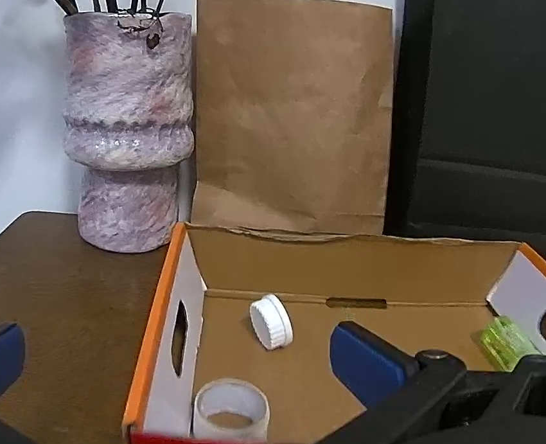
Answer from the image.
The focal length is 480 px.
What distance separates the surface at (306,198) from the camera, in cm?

49.4

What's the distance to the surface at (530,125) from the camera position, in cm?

43.4

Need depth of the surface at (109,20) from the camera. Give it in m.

0.369

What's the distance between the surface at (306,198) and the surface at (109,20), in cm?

25.9

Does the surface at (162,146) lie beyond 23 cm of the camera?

yes

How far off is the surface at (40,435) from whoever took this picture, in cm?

24.7

